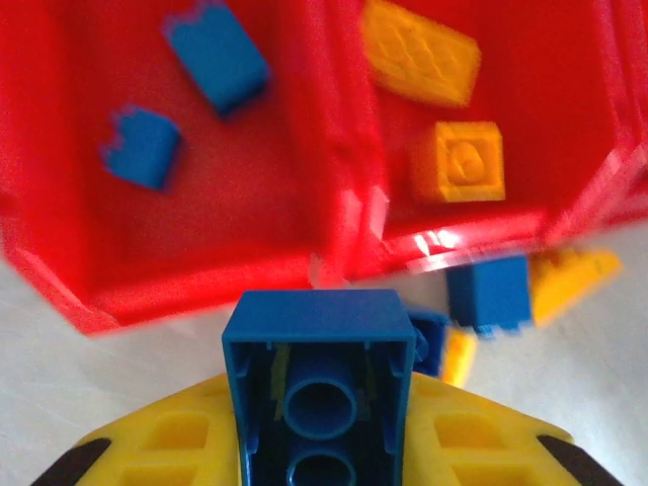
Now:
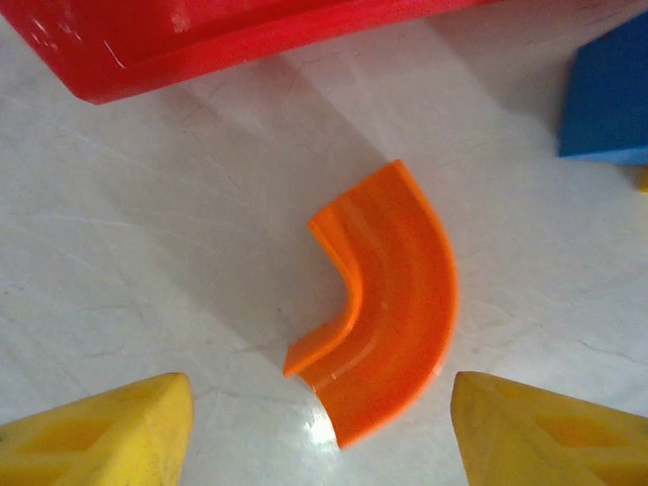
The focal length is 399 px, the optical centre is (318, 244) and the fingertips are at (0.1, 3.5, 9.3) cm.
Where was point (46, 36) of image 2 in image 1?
[62, 303]
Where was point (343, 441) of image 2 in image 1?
out of view
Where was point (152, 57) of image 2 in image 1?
[129, 316]
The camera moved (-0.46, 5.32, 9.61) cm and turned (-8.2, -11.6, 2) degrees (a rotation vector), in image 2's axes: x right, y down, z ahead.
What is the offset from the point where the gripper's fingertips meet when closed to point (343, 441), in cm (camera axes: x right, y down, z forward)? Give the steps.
Same point in image 1: out of view, so can't triangulate
Depth ≈ 12.3 cm
Right of the camera = (x - centre x) * depth / focal length = (343 - 318) * 12.3 / 399 = 0.8 cm
Down from the camera = (y - centre y) * depth / focal length = (441 - 244) * 12.3 / 399 = 6.1 cm
Offset = (right, down, depth) - fingertips = (0.8, 6.1, 12.3) - (0.1, 3.5, 9.3) = (0.7, 2.6, 3.0) cm
If I closed now, would that point be between the fingertips? no
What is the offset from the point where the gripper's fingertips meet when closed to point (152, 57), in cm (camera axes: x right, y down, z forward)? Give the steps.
Same point in image 1: (129, 316)
Lens distortion: small
Corrected for the turn = (129, 316) rotated by (8.2, 11.6, -2) degrees = (224, 260)
Disparity in y = 260 - 57 = 203 px
Pixels from centre = 260 - 244 = 16 px
Depth = (focal length * move down - pixels from centre * move ahead) / disparity = (399 * 5.32 - 16 * 9.61) / 203 = (2122.68 - 153.76) / 203 = 1968.92 / 203 = 9.7 cm
Right of the camera = (x - centre x) * depth / focal length = (152 - 318) * 9.7 / 399 = -4.0 cm
Down from the camera = (y - centre y) * depth / focal length = (57 - 244) * 9.7 / 399 = -4.5 cm
Offset = (right, down, depth) - fingertips = (-4.0, -4.5, 9.7) - (0.1, 3.5, 9.3) = (-4.1, -8.0, 0.4) cm
If I closed now, would that point be between the fingertips? no
